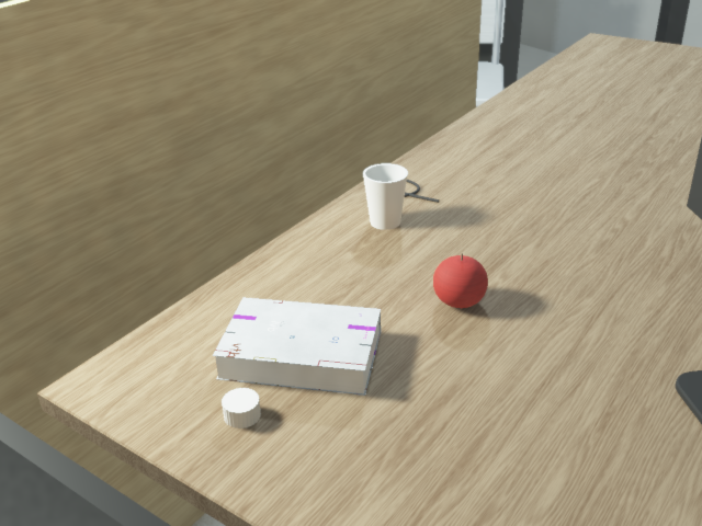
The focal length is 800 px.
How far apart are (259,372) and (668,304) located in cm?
52.7

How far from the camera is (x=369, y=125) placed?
6.290 ft

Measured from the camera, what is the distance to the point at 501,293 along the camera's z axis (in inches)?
41.58

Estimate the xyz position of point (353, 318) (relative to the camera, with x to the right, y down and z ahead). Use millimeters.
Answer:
(3, 66, 953)

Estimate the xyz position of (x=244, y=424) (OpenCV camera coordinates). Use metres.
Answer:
(-0.114, 0.173, 0.844)

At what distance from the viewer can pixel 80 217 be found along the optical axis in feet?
4.190

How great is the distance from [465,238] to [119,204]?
588 millimetres

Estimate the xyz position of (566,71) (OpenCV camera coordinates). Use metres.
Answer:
(0.485, -0.431, 1.813)

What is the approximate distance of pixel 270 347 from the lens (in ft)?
2.976

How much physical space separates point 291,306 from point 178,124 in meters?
0.566

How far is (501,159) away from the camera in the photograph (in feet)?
4.651

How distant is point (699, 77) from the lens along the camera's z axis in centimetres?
175.3

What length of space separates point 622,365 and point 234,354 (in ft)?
1.456

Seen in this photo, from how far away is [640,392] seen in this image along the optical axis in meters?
0.883

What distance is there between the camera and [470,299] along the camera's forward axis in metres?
0.998

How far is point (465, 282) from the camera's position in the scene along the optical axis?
0.989 meters

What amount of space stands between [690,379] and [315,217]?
23.47 inches
